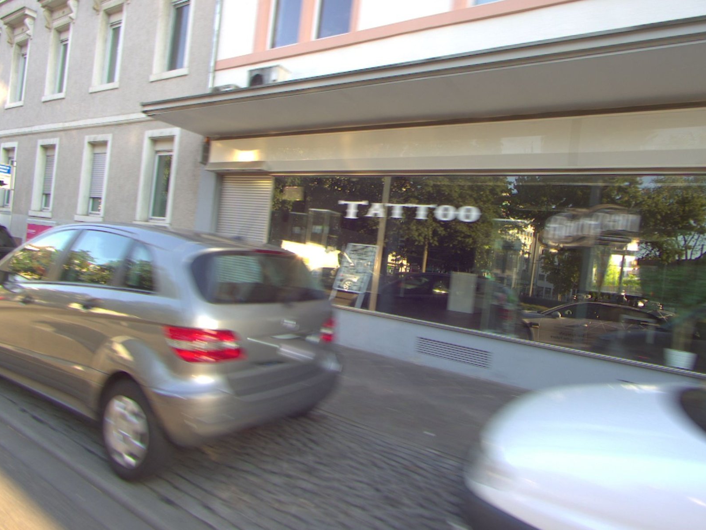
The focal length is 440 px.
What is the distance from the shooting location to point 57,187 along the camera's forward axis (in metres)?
13.4

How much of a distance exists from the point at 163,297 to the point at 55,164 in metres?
13.6

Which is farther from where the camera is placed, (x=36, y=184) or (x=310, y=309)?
(x=36, y=184)

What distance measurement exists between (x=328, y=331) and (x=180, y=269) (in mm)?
1286

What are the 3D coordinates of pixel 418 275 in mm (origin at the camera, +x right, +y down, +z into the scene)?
(1987, 324, 13213)

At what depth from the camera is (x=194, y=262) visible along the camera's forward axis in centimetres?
293

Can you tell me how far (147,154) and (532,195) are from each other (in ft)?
31.5

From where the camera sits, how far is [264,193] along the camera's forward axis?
880 cm

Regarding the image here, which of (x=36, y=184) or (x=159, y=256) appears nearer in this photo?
(x=159, y=256)

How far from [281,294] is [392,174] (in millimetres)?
4230

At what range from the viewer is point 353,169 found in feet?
24.2

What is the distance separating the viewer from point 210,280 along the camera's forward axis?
2779mm

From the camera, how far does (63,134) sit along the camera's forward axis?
13.4 meters

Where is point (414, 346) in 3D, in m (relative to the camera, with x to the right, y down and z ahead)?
(0.95, 1.21, 6.62)

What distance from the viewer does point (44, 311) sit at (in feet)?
10.9

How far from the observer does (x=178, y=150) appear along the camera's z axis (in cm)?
1027

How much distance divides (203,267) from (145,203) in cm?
924

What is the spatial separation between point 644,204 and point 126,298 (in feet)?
36.1

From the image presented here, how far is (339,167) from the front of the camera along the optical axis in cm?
750

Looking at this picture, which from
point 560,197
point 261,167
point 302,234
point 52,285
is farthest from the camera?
point 560,197

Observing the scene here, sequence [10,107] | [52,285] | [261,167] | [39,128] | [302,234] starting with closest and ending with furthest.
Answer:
1. [52,285]
2. [261,167]
3. [302,234]
4. [39,128]
5. [10,107]

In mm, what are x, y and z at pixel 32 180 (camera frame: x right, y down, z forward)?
(-10160, -2579, 14361)
